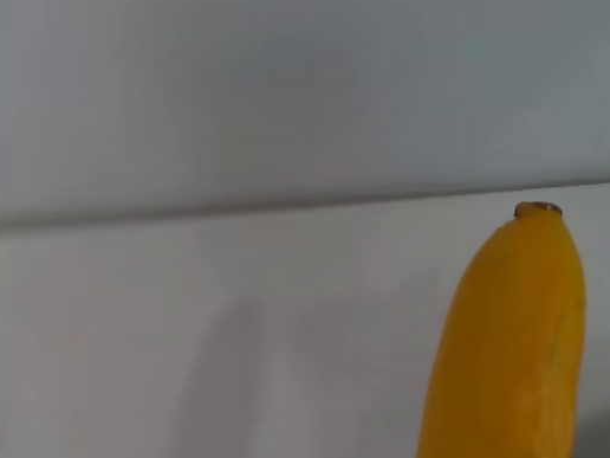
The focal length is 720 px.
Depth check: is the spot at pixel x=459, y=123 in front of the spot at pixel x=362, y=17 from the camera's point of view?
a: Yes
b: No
b

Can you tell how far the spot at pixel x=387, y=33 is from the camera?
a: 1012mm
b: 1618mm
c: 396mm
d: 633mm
c

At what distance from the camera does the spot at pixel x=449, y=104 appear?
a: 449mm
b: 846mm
a

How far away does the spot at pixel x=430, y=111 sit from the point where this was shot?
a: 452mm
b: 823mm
a

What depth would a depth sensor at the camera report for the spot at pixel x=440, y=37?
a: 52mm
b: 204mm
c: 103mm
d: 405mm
d

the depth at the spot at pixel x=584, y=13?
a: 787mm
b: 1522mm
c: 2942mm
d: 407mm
d

